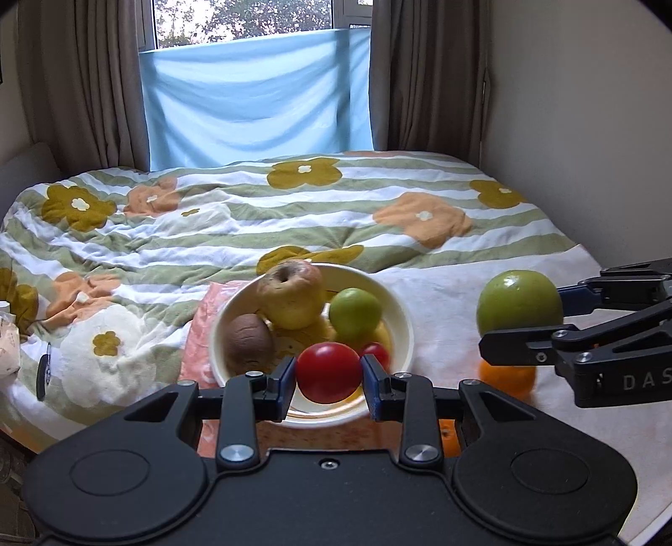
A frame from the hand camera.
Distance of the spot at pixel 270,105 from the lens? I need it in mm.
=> roughly 1279 millimetres
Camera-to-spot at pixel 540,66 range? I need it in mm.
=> roughly 750 millimetres
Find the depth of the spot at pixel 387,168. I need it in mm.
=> roughly 1082 millimetres
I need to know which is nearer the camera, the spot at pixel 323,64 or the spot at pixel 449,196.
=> the spot at pixel 449,196
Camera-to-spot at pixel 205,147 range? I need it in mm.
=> roughly 1348 millimetres
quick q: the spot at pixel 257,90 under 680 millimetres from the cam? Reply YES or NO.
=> NO
